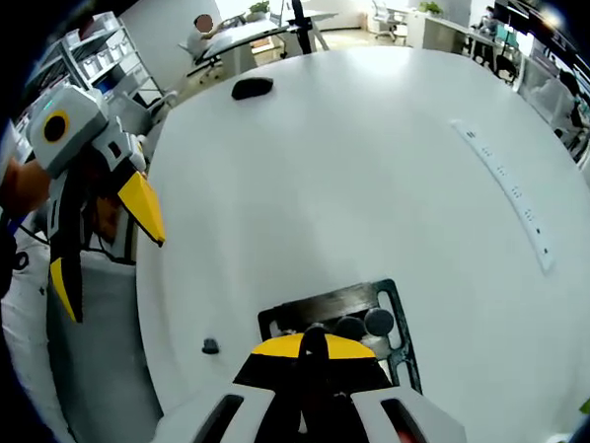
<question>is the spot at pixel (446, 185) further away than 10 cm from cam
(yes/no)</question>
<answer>Yes</answer>
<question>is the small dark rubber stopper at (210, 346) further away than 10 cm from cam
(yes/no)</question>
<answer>Yes</answer>
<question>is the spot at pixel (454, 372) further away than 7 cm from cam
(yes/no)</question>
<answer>Yes</answer>
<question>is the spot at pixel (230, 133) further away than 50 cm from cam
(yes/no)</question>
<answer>No</answer>
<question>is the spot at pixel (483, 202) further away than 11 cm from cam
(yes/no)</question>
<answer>Yes</answer>
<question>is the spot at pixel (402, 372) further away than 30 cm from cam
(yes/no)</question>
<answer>No</answer>
